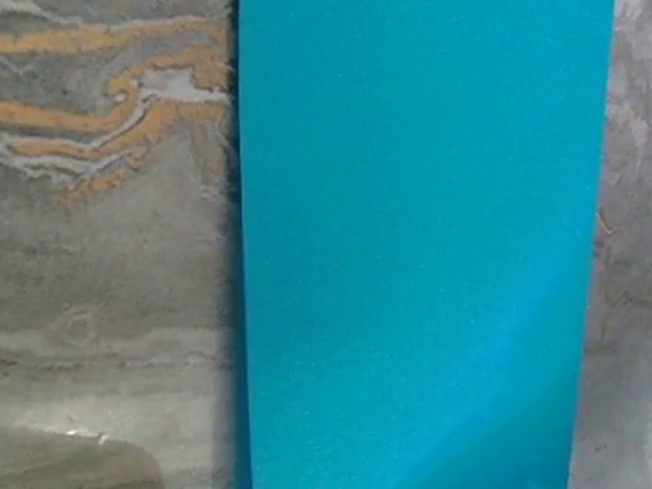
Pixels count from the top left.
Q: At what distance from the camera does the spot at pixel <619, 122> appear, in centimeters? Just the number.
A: 17
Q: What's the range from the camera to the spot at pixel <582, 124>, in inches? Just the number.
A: 6
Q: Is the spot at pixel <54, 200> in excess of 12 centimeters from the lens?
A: No
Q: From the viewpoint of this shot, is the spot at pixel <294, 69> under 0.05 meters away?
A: No
